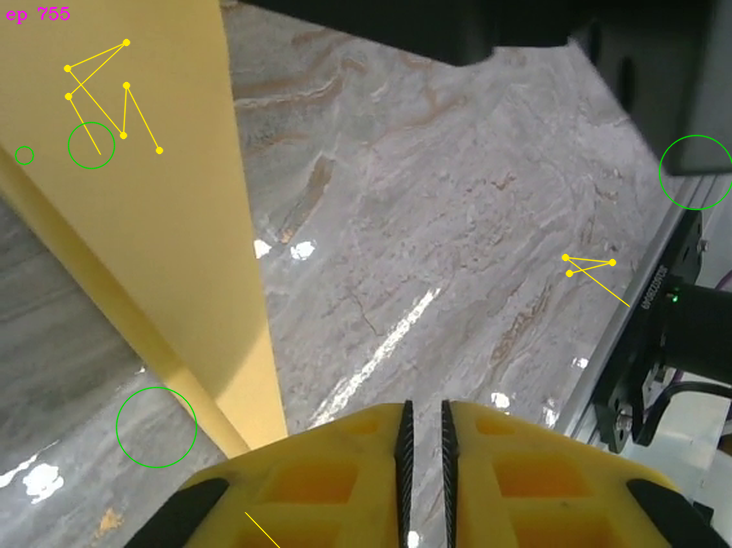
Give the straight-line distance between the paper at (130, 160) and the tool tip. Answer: 7.3 cm
